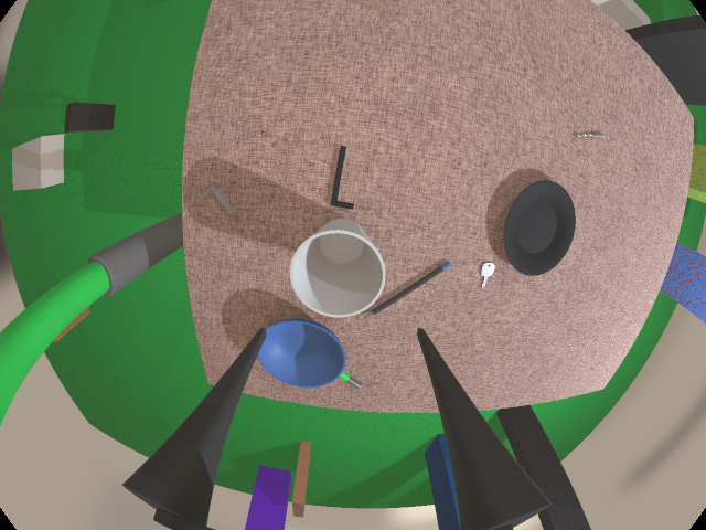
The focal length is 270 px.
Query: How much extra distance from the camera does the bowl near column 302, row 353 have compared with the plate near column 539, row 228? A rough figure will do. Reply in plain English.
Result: The bowl near column 302, row 353 is farther by 8 cm.
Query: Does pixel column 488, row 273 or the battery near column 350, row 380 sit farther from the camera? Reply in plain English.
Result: the battery near column 350, row 380
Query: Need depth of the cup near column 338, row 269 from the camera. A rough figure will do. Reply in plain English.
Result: I'd estimate 34 cm.
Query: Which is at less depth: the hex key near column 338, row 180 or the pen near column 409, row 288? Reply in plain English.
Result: The hex key is nearer the lens.
